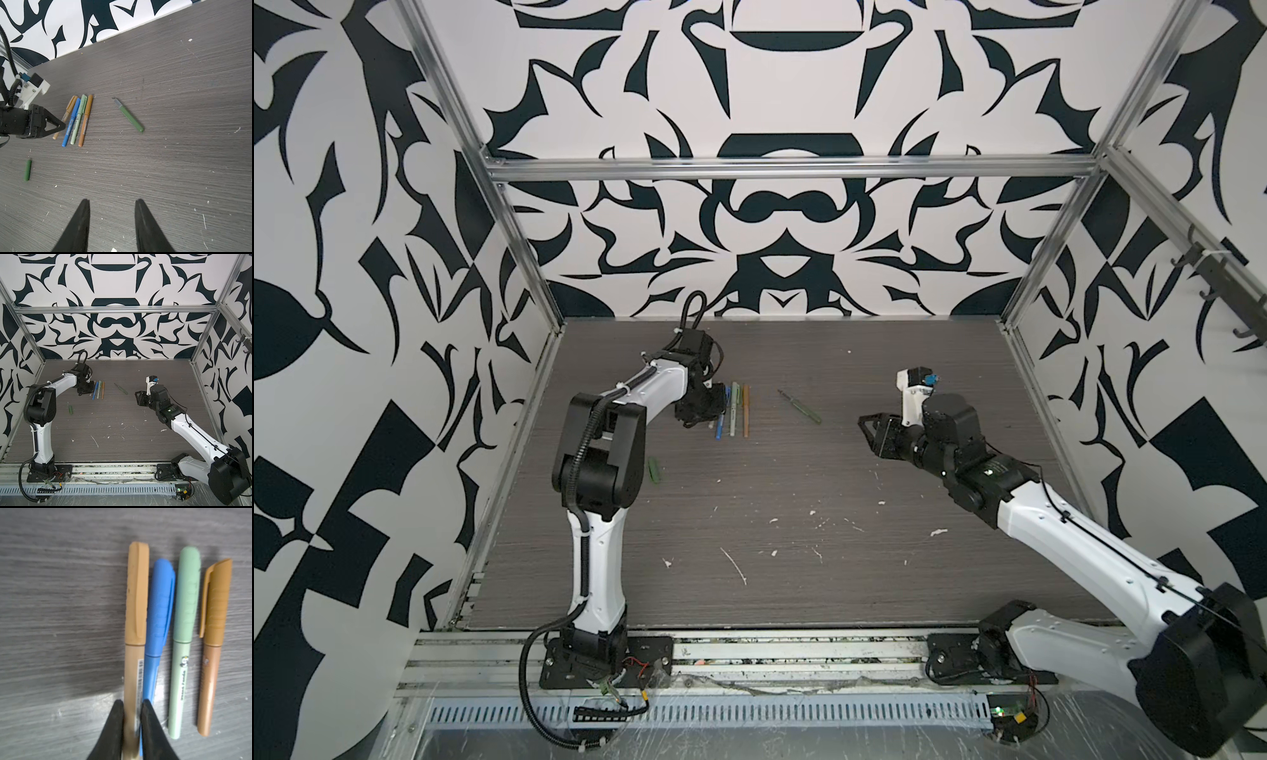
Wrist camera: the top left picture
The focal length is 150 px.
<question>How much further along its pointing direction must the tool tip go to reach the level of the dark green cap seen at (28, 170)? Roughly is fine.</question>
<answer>About 27 cm, forward only.</answer>
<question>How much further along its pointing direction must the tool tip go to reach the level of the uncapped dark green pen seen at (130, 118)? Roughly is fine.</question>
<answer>About 23 cm, forward only.</answer>
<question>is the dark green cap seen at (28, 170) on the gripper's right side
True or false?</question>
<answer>False.</answer>
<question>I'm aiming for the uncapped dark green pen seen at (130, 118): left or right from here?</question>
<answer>The uncapped dark green pen seen at (130, 118)? right.</answer>
